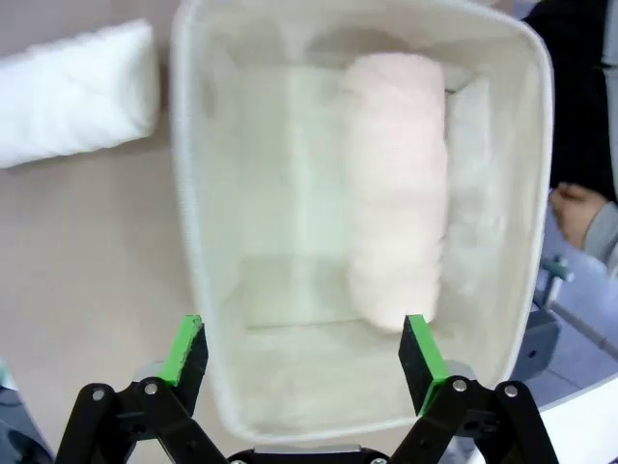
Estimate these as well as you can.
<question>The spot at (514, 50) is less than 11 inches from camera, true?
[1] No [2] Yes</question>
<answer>[2]</answer>
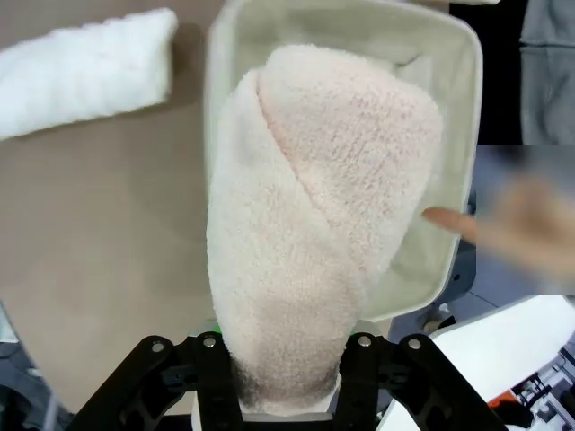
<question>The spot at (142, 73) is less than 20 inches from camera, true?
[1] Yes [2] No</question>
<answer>[1]</answer>
